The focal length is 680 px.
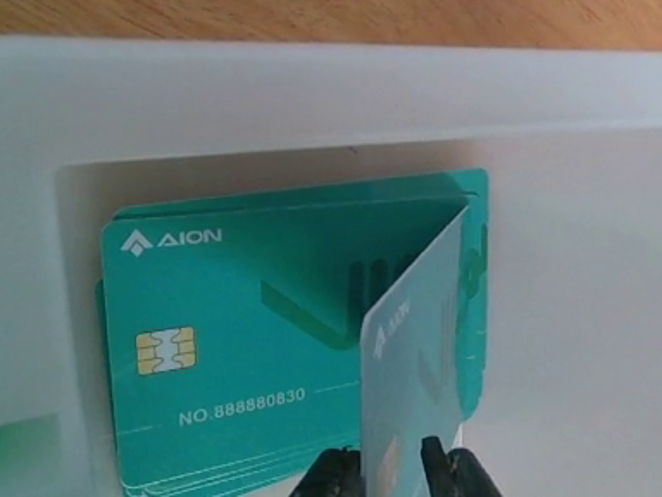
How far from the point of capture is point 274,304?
14.3cm

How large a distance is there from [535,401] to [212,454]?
0.07 m

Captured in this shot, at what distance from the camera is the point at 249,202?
13.7 cm

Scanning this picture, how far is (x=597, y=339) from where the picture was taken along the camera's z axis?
0.446ft

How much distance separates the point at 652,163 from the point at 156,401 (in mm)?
105

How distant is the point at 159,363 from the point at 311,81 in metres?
0.08

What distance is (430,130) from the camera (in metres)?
0.07

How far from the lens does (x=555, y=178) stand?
5.51 inches

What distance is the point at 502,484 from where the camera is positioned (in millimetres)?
174

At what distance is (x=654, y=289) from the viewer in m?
0.12

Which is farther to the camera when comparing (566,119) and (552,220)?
(552,220)

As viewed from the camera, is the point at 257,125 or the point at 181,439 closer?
the point at 257,125

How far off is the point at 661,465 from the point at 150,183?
0.12 metres

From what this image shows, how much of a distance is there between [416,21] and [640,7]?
0.08m

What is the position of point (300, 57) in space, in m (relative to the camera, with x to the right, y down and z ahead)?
(-0.003, -0.019, 0.066)

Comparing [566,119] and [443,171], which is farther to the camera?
[443,171]

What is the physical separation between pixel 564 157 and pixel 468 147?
30 millimetres

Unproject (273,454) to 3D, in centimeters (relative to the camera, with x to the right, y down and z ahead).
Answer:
(-1.3, 4.6, 15.3)

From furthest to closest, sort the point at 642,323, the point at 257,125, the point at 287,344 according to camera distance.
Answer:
the point at 287,344, the point at 642,323, the point at 257,125

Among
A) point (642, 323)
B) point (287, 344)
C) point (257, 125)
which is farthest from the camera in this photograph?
point (287, 344)

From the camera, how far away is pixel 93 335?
0.14 m

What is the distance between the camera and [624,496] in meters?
0.14

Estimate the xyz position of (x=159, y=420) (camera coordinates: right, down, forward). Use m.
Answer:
(-0.034, 0.034, 0.137)
